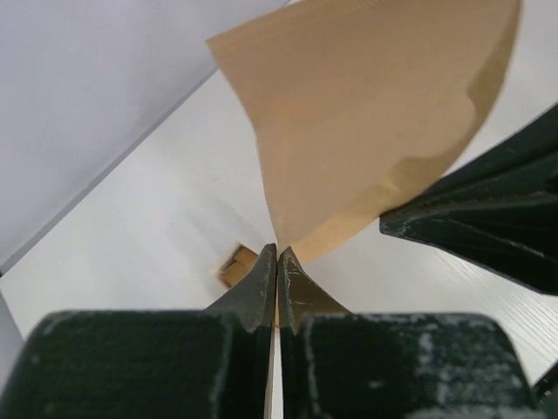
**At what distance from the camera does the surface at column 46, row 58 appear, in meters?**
0.476

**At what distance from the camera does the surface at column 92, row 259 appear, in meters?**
0.617

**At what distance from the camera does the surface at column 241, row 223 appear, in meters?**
0.565

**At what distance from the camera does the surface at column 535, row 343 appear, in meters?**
0.423

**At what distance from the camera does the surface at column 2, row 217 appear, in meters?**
0.607

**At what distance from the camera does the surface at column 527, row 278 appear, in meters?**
0.145

